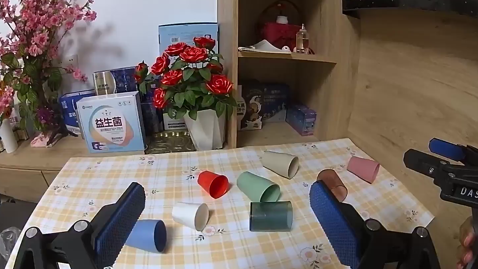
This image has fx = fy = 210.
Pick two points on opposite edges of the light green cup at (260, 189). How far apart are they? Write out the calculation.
Real size: about 12.2 cm
Edges: (236, 181), (279, 197)
Apparent size = sqrt((279 - 236)^2 + (197 - 181)^2) = 46 px
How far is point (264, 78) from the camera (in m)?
1.04
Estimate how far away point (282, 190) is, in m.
0.55
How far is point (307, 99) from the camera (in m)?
0.96
